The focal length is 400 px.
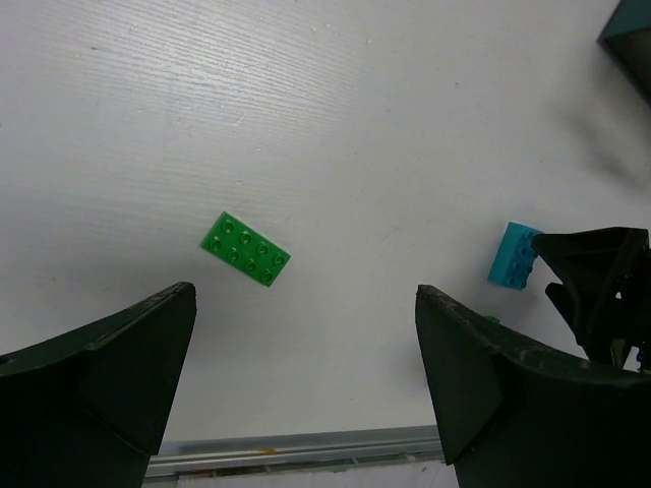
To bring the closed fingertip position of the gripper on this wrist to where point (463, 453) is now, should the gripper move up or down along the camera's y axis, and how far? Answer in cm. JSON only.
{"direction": "down", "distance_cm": 3.5}

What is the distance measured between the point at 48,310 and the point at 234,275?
5.18 inches

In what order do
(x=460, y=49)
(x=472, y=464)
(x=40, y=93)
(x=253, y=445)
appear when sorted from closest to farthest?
1. (x=472, y=464)
2. (x=40, y=93)
3. (x=460, y=49)
4. (x=253, y=445)

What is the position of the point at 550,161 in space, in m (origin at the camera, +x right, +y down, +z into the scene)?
(0.235, -0.088, 0.400)

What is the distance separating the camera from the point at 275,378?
0.35 meters

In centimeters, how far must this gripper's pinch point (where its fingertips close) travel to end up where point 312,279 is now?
19.3

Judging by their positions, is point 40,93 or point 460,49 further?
point 460,49

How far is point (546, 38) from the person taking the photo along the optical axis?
363 millimetres

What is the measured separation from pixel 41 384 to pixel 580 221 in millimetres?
500

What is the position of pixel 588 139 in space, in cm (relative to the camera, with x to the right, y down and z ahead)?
(28.1, -11.2, 41.0)

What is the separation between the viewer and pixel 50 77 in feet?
0.81

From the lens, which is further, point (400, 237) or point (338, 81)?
point (400, 237)

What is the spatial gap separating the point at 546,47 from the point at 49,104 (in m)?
0.41

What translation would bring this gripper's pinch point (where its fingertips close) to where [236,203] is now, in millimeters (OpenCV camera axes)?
(-57, -50, 155)

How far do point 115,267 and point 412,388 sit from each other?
0.30 m

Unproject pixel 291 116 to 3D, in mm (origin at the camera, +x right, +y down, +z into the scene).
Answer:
(-20, -100, 302)

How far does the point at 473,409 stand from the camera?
3.63 inches

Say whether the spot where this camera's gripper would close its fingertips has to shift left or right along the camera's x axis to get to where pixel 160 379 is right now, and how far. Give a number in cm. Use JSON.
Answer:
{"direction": "left", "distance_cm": 4.2}

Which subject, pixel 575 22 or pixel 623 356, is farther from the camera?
pixel 575 22

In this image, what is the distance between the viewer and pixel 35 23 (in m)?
0.24

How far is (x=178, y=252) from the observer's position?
29.9cm

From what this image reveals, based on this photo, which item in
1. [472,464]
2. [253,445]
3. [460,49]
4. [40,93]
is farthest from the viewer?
[253,445]

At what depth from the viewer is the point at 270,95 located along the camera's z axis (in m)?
0.29

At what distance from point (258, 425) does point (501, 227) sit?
0.990 ft

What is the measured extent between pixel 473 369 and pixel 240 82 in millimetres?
259

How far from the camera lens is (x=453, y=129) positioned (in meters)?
0.35

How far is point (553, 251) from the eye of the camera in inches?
13.33
